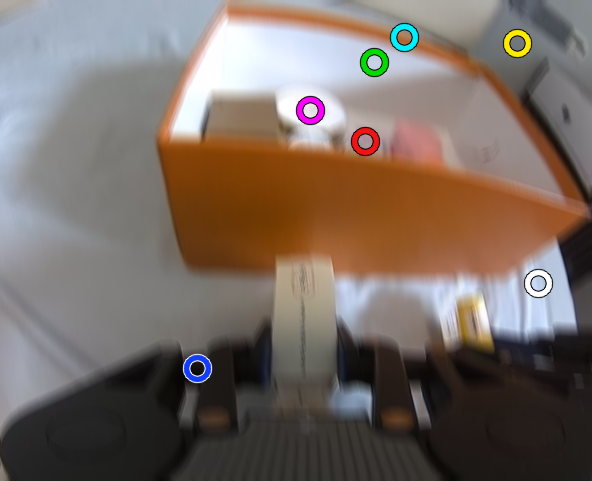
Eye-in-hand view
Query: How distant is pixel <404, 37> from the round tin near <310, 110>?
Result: ~0.128 m.
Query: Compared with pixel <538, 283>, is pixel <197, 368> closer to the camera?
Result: Yes.
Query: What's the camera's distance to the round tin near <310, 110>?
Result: ~0.283 m.
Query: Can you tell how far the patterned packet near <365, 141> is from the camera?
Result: ~0.287 m.
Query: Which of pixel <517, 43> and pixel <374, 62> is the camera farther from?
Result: Pixel <517, 43>.
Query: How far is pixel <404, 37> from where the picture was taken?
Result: ~0.254 m.
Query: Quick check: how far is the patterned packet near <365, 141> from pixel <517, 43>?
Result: ~0.871 m.
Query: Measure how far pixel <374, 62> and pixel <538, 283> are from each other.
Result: ~0.300 m.
